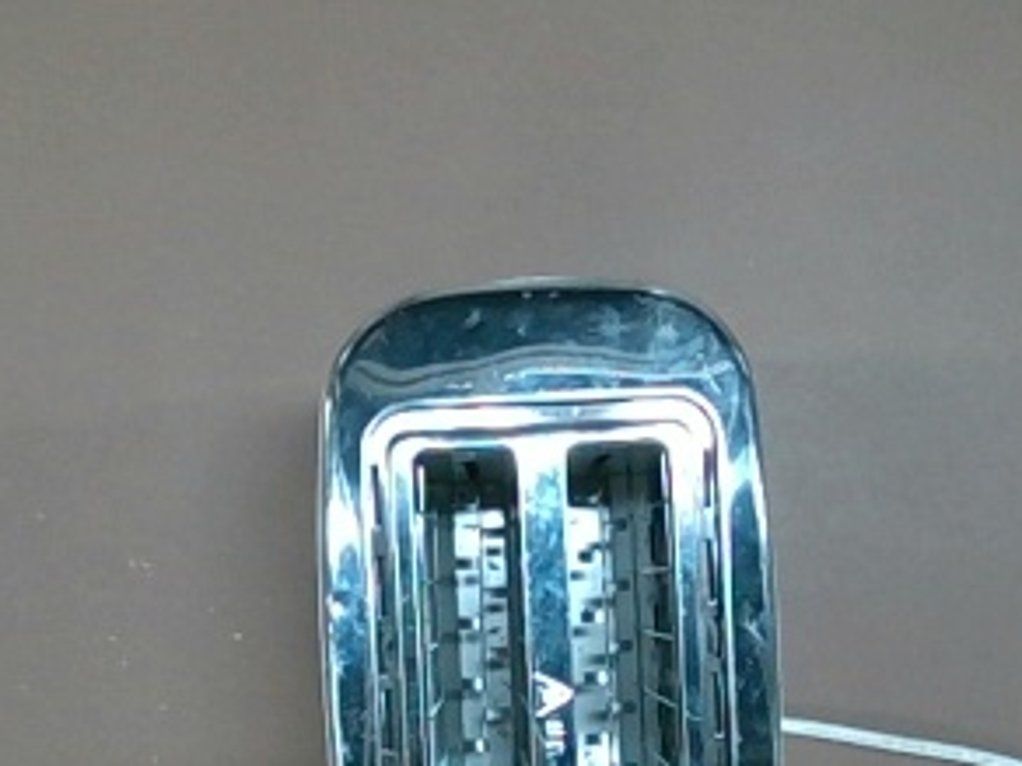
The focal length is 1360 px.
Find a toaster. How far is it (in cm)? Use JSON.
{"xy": [547, 638], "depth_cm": 46.1}
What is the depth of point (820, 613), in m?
0.641
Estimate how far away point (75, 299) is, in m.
0.639
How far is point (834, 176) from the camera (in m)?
0.640
